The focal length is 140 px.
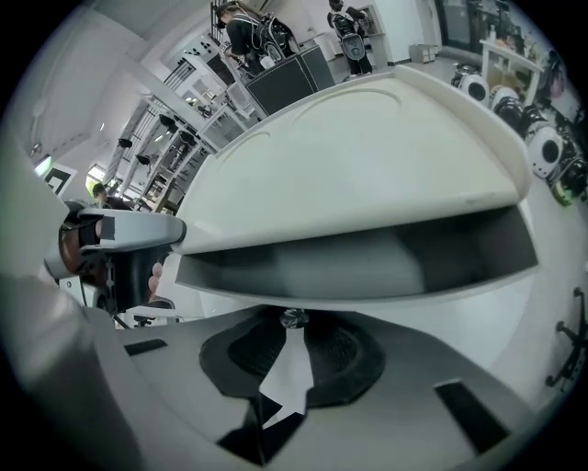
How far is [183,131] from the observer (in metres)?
1.49

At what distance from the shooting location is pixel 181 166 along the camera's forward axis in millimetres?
1844

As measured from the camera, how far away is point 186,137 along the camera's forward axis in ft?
5.35

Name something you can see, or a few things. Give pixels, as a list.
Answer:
- drawer (367,267)
- small shiny knob (294,318)

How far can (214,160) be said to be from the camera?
0.501 feet

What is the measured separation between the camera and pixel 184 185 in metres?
2.63

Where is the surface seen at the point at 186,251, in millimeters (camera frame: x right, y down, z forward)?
(-97, 15, 104)

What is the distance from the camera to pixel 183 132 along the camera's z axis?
60.77 inches

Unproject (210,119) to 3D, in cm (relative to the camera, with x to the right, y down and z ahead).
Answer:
(-115.0, -154.4, 136.1)

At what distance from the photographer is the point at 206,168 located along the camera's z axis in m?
0.15

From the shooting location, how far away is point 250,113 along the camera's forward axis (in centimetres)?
151.1
